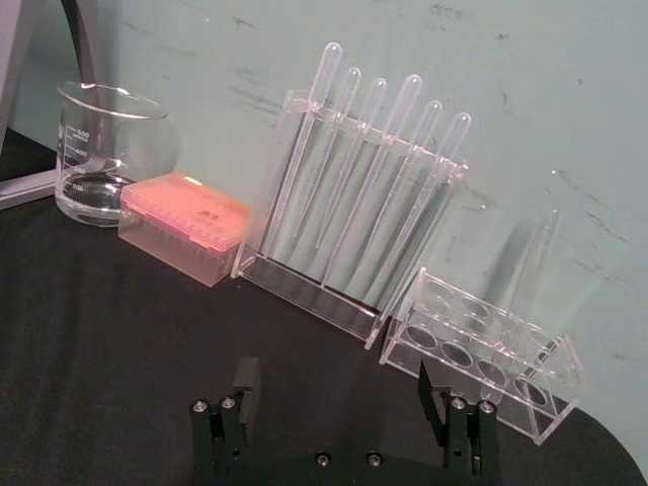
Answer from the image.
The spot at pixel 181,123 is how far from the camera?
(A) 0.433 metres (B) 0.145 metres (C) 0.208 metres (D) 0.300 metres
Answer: (A)
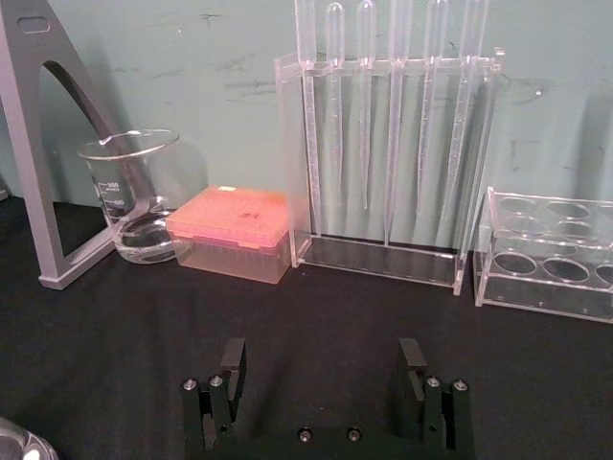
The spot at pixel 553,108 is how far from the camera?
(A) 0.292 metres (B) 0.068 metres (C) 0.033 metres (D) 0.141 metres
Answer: (A)
